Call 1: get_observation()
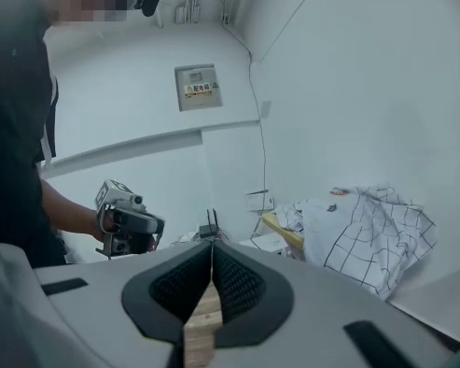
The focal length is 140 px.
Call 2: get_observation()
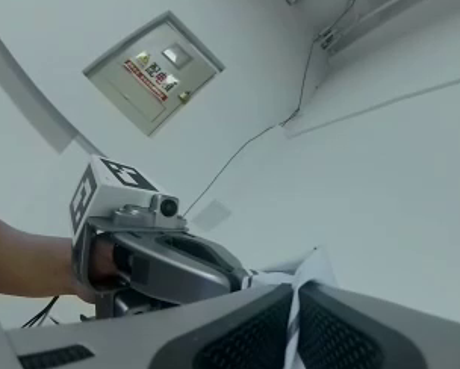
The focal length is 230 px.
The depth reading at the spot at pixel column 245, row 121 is 123.9cm.
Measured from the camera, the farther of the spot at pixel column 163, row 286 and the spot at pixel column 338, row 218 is the spot at pixel column 338, row 218.
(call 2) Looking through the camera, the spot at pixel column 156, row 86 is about 114.4cm away.
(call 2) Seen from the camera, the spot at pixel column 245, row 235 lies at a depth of 79.4cm.
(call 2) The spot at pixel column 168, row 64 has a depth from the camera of 116.4cm.
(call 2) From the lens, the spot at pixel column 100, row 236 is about 19.1cm away.
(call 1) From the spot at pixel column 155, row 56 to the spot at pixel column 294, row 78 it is 153.3cm.
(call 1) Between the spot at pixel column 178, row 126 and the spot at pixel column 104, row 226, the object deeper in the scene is the spot at pixel column 178, row 126.
